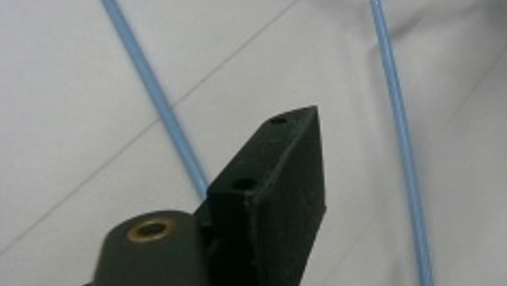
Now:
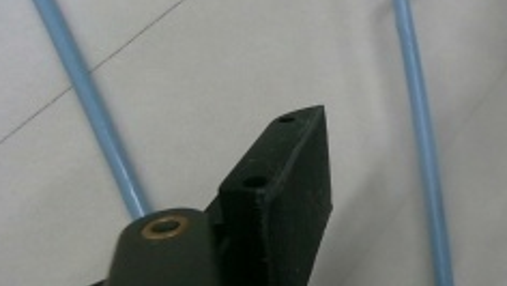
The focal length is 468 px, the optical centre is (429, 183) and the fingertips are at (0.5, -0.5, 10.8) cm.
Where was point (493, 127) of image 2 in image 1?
[460, 137]
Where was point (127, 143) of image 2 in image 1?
[200, 159]
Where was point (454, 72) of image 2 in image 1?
[429, 96]
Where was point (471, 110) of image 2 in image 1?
[443, 125]
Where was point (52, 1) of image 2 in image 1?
[144, 61]
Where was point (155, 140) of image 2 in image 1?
[217, 155]
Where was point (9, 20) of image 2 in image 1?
[115, 77]
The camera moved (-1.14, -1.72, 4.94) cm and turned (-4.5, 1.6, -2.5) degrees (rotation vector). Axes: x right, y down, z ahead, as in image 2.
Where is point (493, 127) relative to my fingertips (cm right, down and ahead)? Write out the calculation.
In image 1: (460, 137)
Lens distortion: small
Without the rotation = (460, 137) rotated by (4.5, -1.6, 2.5) degrees = (450, 101)
Shift in x = 450 - 493 = -43 px
Pixels from centre = 450 - 429 = 21 px
Depth = (focal length · move right - pixels from centre · move ahead) / shift = (468 · (-1.14) - 21 · 4.94) / (-43) = (-533.52 - 103.74) / (-43) = -637.26 / (-43) = 14.8 cm
Right of the camera = (x - centre x) · depth / focal length = (493 - 429) · 14.8 / 468 = 2.0 cm
Down from the camera = (y - centre y) · depth / focal length = (127 - 183) · 14.8 / 468 = -1.8 cm
Offset = (right, down, depth) - fingertips = (2.0, -1.8, 14.8) - (0.5, -0.5, 10.8) = (1.5, -1.3, 4.0) cm
Between the fingers? no
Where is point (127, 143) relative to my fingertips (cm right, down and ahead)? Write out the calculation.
In image 1: (200, 159)
Lens distortion: small
Without the rotation = (200, 159) rotated by (4.5, -1.6, 2.5) degrees = (184, 111)
Shift in x = 184 - 127 = 57 px
Pixels from centre = 184 - 429 = -245 px
Depth = (focal length · move right - pixels from centre · move ahead) / shift = (468 · (-1.14) - (-245) · 4.94) / 57 = (-533.52 - (-1210.3)) / 57 = 676.78 / 57 = 11.9 cm
Right of the camera = (x - centre x) · depth / focal length = (127 - 429) · 11.9 / 468 = -7.7 cm
Down from the camera = (y - centre y) · depth / focal length = (143 - 183) · 11.9 / 468 = -1.0 cm
Offset = (right, down, depth) - fingertips = (-7.7, -1.0, 11.9) - (0.5, -0.5, 10.8) = (-8.2, -0.5, 1.1) cm
Between the fingers? no
